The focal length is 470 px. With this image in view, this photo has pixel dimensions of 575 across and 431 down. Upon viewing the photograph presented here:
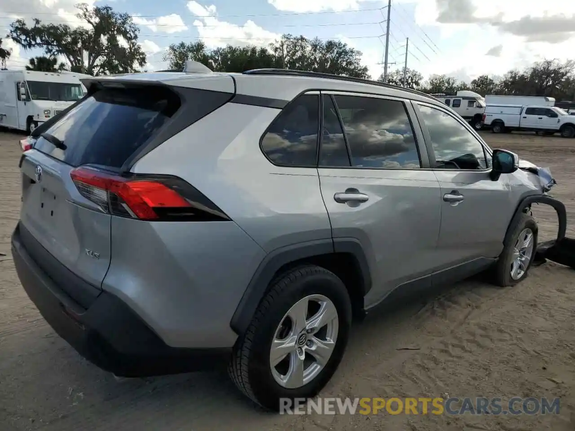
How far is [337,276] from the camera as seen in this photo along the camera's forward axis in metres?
2.74

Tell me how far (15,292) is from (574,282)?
5.31m

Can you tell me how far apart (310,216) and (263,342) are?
26.7 inches

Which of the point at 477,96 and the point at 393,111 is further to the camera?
the point at 477,96

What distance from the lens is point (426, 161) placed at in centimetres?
331

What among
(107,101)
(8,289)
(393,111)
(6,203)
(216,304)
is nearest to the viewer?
(216,304)

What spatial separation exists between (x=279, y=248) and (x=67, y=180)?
3.53 ft

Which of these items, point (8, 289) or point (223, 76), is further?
point (8, 289)

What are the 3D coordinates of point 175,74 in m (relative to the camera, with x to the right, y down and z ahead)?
(-0.59, -0.75, 2.48)

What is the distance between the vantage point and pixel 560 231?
16.7 ft

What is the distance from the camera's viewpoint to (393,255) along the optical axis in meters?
2.96

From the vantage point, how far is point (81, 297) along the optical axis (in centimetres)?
212

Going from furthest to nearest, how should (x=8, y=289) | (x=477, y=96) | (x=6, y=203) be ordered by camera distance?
1. (x=477, y=96)
2. (x=6, y=203)
3. (x=8, y=289)

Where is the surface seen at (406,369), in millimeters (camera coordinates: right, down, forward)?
(789, 1024, 3090)

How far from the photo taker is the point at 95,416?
2535 mm

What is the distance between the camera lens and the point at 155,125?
2152mm

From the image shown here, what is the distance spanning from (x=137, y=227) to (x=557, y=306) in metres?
3.82

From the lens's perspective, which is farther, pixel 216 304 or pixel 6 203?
pixel 6 203

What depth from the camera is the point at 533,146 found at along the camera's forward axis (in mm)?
21828

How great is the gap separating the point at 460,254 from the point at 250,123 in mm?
2164

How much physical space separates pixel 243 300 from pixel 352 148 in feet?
3.88

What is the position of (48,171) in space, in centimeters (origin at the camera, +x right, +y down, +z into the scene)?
(-126, -23, 245)

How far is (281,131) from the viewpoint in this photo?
2441mm
